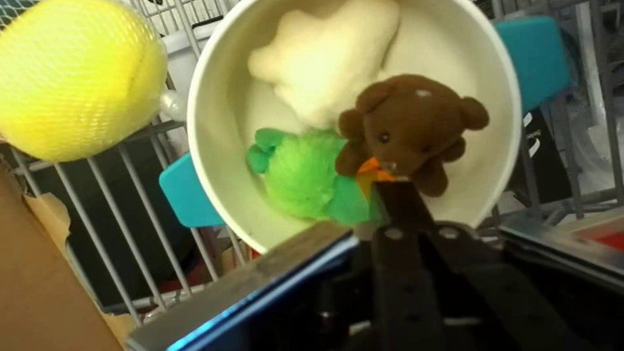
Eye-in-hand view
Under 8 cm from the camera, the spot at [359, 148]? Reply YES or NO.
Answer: NO
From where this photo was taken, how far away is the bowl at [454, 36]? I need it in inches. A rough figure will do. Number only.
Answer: 7
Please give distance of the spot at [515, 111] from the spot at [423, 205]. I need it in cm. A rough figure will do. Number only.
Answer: 5
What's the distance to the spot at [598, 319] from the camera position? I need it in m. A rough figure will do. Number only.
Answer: 0.11
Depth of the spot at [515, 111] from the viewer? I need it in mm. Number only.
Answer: 166
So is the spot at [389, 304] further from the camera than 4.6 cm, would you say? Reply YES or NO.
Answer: YES
